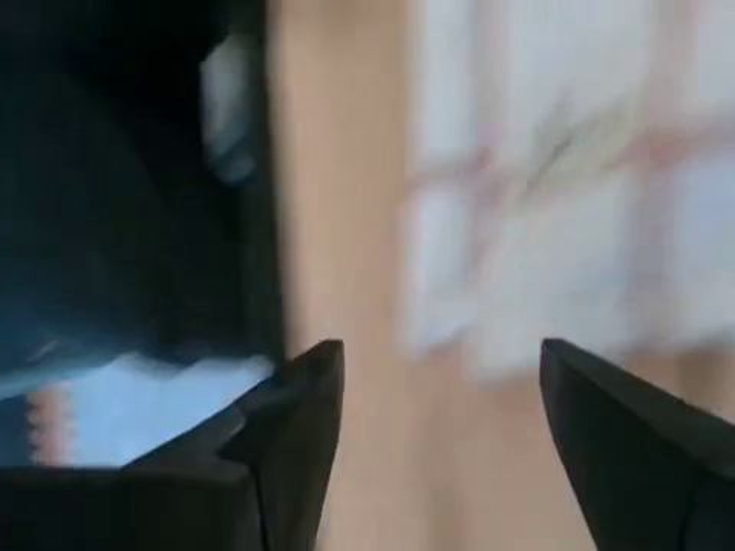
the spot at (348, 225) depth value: 176 millimeters
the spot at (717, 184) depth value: 118 millimeters
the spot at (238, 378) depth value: 214 millimeters
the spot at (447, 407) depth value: 163 millimeters
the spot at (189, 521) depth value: 42 millimeters
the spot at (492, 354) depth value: 153 millimeters
